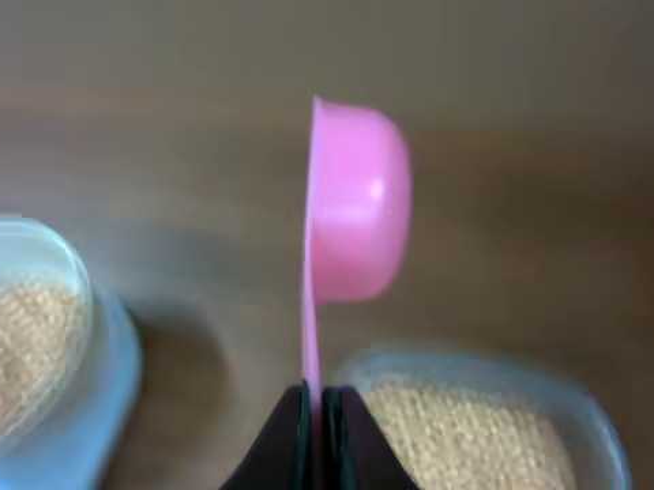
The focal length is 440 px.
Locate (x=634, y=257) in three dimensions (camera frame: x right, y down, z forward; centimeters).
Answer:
(26.4, 1.1, 37.9)

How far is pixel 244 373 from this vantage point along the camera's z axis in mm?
349

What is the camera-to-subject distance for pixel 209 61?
47.8 centimetres

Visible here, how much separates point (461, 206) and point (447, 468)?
234 millimetres

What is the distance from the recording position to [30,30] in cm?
48.8

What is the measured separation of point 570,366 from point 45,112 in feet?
2.048

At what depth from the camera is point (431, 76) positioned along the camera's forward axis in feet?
1.442

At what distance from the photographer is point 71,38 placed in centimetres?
48.7

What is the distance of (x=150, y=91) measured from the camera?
21.03 inches

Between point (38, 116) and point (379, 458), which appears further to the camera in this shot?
point (38, 116)

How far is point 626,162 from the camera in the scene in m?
0.433

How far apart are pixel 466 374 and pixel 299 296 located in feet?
0.531

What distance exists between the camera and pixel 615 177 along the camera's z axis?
424mm

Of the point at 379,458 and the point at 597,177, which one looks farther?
the point at 597,177

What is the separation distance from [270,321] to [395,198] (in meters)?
0.267

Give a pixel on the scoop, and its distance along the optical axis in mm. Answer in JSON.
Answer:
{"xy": [354, 204], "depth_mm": 118}

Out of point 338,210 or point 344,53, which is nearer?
point 338,210

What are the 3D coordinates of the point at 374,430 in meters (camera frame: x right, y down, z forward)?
(0.008, 0.030, 0.072)
